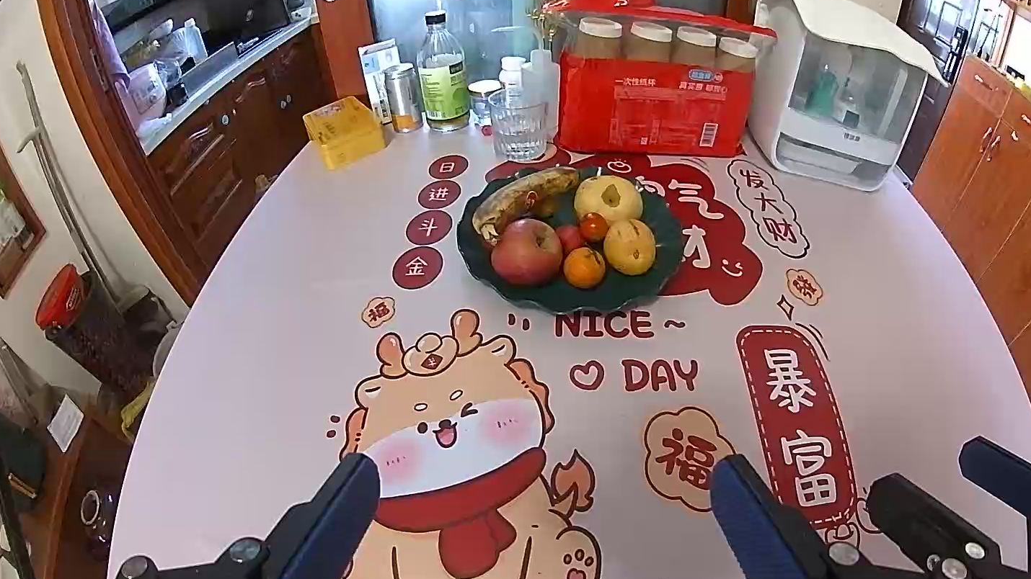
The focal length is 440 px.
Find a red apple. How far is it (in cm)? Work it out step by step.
Location: (528, 252)
Opposite edges: (514, 284), (544, 222)
Span in the image = sqrt((544 - 514)**2 + (284 - 222)**2) = 69 px
Physical span ~ 6.5 cm
Distance from the camera = focal length * physical span / span in the image = 440 * 6.5 / 69 = 41.4 cm
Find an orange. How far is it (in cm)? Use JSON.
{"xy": [584, 268], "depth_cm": 41.1}
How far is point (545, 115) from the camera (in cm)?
54.8
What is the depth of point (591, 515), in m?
0.309
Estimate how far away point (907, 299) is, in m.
0.439
